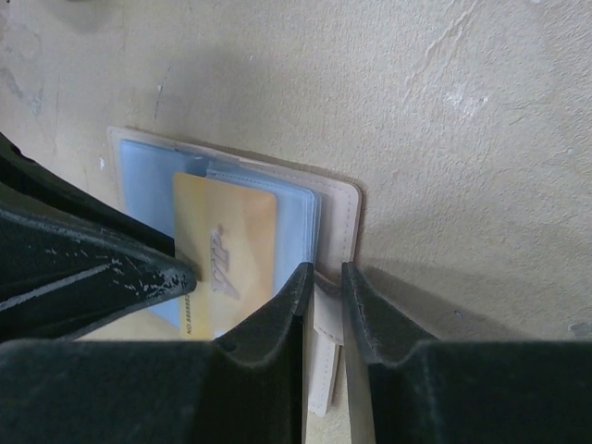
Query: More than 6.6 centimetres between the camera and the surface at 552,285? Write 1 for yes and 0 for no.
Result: 1
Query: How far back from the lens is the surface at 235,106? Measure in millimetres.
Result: Looks like 175 millimetres.
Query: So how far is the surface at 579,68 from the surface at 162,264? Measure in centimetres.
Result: Around 15.5 centimetres.
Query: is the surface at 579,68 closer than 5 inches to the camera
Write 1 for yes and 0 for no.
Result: 1
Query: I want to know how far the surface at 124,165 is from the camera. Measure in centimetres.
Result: It's roughly 22.4 centimetres from the lens.
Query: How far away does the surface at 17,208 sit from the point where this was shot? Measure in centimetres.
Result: Roughly 13.6 centimetres from the viewpoint.
